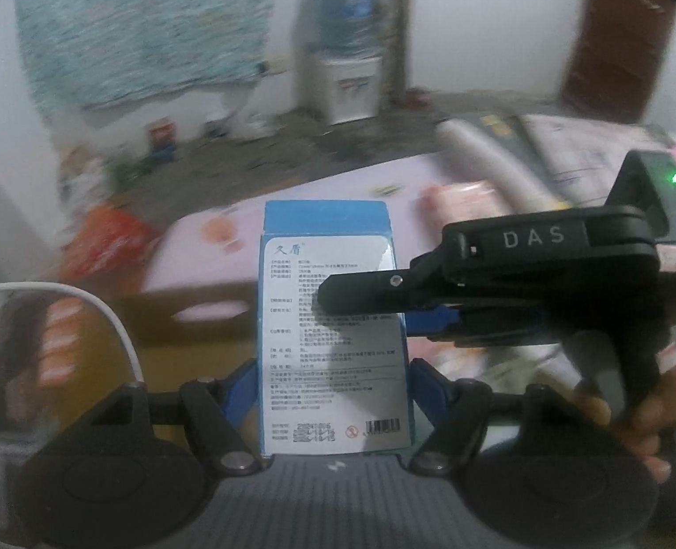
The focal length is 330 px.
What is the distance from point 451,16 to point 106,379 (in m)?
2.124

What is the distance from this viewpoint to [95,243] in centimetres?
100.8

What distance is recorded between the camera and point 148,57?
1130 mm

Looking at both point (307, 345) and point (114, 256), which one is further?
point (114, 256)

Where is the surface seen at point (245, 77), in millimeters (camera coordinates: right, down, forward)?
(-449, -973, 1366)

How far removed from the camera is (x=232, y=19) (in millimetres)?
1152

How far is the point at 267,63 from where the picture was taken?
1.389 m

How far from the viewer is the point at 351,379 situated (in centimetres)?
12.7

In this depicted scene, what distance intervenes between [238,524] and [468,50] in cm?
225.2

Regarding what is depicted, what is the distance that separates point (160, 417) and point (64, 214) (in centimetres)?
167.9

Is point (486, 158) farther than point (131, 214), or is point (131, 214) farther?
point (131, 214)

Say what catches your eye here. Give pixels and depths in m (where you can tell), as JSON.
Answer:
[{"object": "pale pink bedsheet", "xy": [332, 185], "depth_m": 0.571}, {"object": "white cable", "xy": [117, 320]}, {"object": "water dispenser", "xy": [346, 66]}, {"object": "brown cardboard carton", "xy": [191, 322], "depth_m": 0.362}, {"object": "dark brown door", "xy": [619, 53]}, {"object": "slim blue-and-white box", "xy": [335, 331], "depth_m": 0.133}]

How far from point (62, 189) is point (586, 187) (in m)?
1.991

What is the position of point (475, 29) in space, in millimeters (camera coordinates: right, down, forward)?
(831, -1492, 1456)

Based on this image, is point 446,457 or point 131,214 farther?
point 131,214

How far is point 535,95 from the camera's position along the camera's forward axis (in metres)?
1.974

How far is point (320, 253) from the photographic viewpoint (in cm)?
14.5

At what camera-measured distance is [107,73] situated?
1087 millimetres
